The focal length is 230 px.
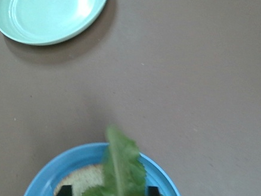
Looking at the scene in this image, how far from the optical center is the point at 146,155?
28.9cm

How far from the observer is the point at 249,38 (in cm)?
33.2

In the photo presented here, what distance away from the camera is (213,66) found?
1.059 feet

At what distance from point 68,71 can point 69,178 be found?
6.18 inches

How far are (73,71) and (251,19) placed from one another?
270 millimetres

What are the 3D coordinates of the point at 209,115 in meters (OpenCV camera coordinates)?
(0.101, 0.023, 0.299)

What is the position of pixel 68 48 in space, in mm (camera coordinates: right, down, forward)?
(-96, -76, 359)

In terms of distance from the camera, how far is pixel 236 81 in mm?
311

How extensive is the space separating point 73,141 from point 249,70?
254mm

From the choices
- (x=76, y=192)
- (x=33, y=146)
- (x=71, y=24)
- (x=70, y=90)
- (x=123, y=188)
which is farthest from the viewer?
(x=71, y=24)

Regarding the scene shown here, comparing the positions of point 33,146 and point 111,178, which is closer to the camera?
point 111,178

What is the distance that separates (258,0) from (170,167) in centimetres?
27.9

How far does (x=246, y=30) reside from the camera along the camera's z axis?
337mm

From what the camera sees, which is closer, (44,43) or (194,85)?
(194,85)

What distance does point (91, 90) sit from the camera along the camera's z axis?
329 millimetres

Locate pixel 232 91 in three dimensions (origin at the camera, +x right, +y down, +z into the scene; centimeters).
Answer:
(13.4, -0.8, 30.7)

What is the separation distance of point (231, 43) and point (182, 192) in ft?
0.704

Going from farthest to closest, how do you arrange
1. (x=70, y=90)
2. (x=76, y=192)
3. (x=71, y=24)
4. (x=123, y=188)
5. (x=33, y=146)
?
(x=71, y=24), (x=70, y=90), (x=33, y=146), (x=76, y=192), (x=123, y=188)

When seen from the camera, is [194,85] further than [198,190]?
Yes

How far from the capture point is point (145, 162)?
26.7 cm

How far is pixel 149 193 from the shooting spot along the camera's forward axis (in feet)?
0.455

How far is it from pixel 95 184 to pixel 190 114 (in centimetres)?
14.9

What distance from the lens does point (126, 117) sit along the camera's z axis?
30.9 centimetres
